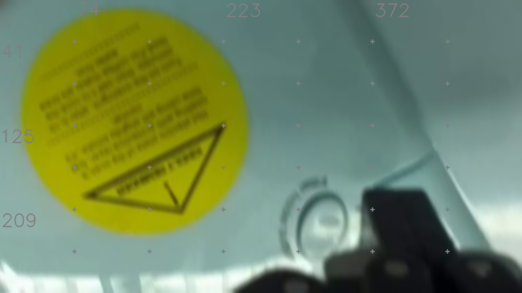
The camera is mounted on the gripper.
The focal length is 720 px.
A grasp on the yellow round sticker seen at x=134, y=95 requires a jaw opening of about 6.4 cm.
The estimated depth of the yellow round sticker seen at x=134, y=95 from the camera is 20.0 cm.
